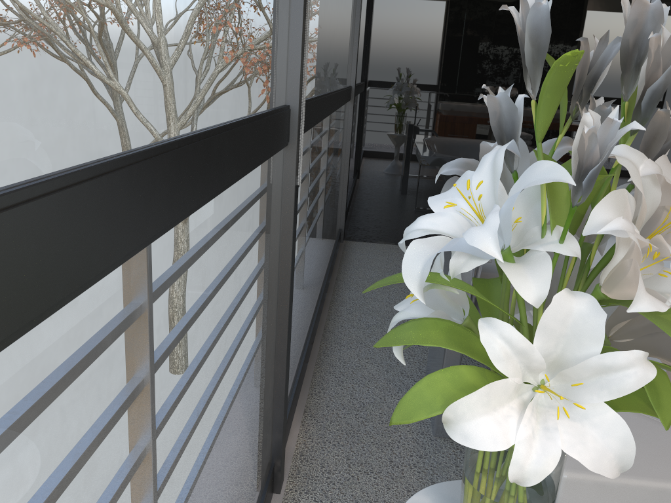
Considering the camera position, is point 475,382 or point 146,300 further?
point 146,300

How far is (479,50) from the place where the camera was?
12.4ft

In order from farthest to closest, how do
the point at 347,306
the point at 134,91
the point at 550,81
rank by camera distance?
the point at 347,306, the point at 134,91, the point at 550,81

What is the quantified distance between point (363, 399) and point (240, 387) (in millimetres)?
490

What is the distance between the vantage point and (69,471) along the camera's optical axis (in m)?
3.11

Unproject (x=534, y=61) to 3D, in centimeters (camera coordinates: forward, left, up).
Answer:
(65, -22, 21)

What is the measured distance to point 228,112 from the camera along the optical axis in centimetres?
150

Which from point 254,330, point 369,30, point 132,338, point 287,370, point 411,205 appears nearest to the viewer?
point 254,330

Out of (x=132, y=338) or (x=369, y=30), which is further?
(x=369, y=30)

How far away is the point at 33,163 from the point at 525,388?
1818 mm

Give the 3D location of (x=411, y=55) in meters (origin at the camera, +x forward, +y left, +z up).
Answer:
(3.81, -0.50, 1.25)

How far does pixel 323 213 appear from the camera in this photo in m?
3.64

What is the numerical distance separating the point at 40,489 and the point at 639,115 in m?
3.63

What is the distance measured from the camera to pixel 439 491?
1.01 meters

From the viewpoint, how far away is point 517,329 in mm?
904

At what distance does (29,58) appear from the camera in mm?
1910

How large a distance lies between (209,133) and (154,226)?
0.20m

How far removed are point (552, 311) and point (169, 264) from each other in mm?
1265

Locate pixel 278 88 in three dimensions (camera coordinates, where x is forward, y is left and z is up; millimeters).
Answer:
(2382, 235, 646)

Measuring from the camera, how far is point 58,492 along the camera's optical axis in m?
3.18

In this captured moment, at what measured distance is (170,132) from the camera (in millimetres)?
7920

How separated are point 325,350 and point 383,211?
1.77 m

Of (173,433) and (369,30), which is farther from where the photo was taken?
(369,30)
